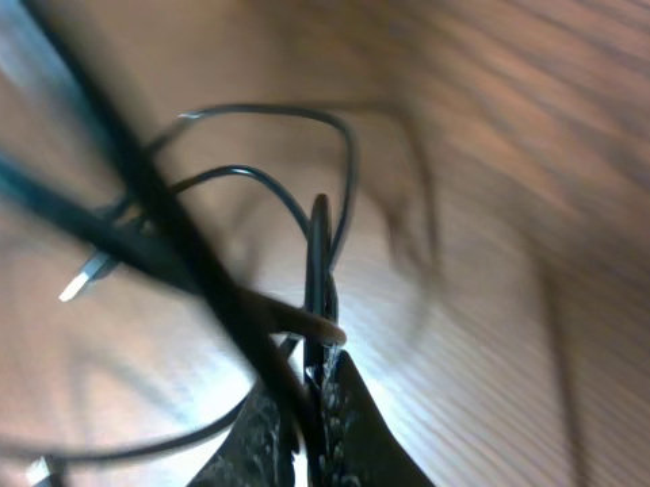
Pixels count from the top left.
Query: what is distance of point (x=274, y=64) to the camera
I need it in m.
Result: Maybe 0.23 m.
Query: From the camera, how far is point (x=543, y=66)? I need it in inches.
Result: I'd say 7 in.
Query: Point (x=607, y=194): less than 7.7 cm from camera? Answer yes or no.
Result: no
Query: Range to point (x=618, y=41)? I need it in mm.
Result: That's 175 mm.
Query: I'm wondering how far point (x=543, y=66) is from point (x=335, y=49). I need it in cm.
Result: About 10 cm.
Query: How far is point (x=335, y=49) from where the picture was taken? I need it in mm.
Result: Roughly 220 mm from the viewpoint.
